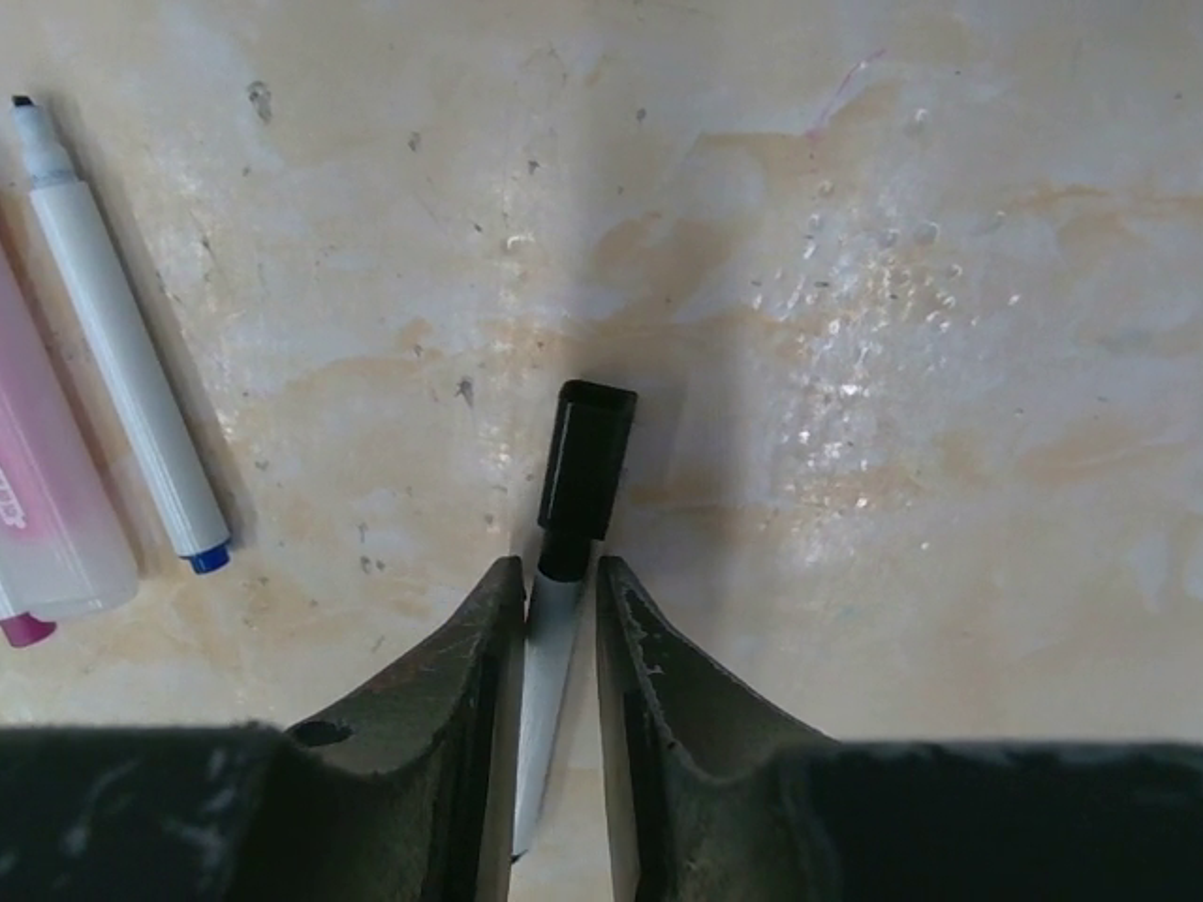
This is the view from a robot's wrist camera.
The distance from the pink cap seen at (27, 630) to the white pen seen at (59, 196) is 88 mm.
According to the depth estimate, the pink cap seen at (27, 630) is 162 mm from the camera.
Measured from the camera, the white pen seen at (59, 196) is 131 mm away.
